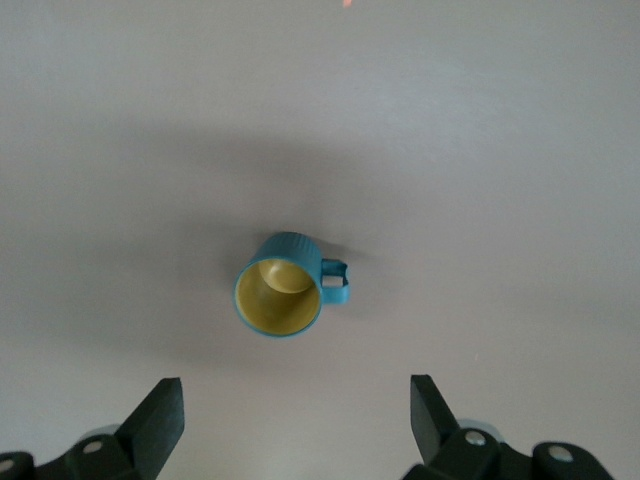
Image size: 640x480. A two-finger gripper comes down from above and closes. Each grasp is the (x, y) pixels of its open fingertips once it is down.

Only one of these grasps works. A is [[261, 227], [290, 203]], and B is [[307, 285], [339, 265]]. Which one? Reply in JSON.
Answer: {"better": "B", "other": "misses"}

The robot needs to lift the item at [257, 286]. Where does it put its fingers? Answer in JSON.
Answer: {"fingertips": [[301, 280], [331, 257]]}

